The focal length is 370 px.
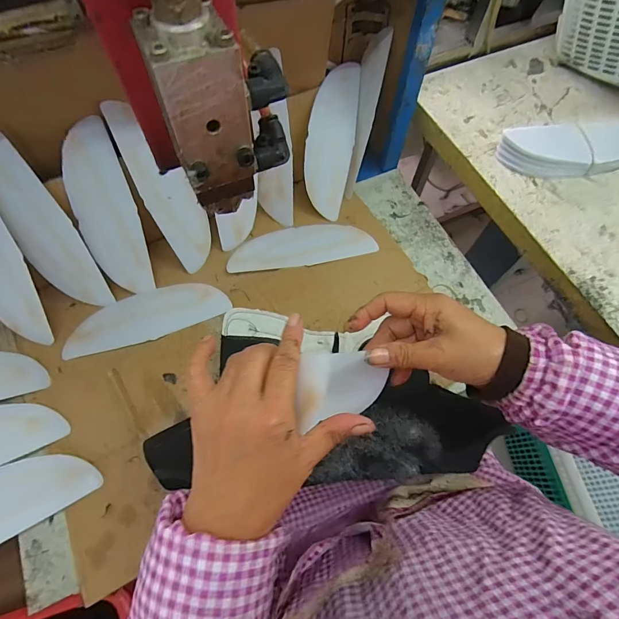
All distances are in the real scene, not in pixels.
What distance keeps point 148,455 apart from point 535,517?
14.74 inches

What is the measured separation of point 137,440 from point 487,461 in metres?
0.45

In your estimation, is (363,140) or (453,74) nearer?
(363,140)

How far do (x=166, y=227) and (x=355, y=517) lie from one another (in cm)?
47.1

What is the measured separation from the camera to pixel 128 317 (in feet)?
1.62

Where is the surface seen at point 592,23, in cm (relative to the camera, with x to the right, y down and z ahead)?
(42.7, -43.0, 55.5)

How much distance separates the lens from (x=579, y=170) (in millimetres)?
528

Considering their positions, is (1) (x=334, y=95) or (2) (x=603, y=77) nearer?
(1) (x=334, y=95)

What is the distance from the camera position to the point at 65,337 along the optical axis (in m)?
0.50

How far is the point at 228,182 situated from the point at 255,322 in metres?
0.24

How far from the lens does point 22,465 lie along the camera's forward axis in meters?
0.41

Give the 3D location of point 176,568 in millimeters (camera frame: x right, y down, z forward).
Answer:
(-77, 151, 214)

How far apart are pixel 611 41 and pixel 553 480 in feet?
2.83

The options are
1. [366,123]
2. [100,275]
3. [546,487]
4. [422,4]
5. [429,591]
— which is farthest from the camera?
[546,487]

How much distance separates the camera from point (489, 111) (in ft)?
1.95

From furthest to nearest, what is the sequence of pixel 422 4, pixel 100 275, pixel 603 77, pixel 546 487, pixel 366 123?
1. pixel 546 487
2. pixel 603 77
3. pixel 366 123
4. pixel 100 275
5. pixel 422 4

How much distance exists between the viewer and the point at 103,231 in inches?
18.77

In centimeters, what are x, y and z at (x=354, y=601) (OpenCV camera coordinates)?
(3.4, 22.3, 28.2)

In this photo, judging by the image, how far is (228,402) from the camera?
243 mm

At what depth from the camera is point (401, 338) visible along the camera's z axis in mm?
331

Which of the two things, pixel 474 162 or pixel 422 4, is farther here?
pixel 474 162

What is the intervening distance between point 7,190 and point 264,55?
40.5cm

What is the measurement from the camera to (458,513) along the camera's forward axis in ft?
1.17
